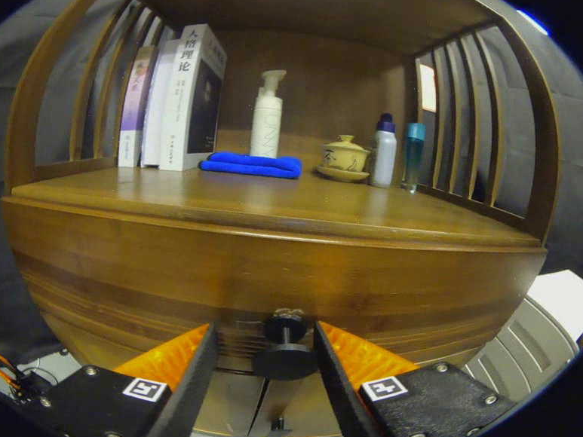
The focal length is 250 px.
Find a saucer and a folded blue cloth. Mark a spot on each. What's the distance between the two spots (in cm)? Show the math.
Saucer: at (344, 175), depth ≈ 35.0 cm
Folded blue cloth: at (252, 165), depth ≈ 32.1 cm
Gap in the image plane ≈ 13.6 cm
Depth gap = 35.0 − 32.1 = 2.9 cm
Straight-line distance = √(gap in the image plane² + depth gap²) = √(13.6² + 2.9²) = 13.9 cm
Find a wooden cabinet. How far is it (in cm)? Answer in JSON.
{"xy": [92, 272], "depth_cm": 14.5}
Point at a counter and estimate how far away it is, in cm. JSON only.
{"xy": [227, 201], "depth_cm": 15.7}
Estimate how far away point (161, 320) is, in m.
0.150
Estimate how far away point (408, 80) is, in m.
0.376
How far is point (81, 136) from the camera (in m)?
0.230
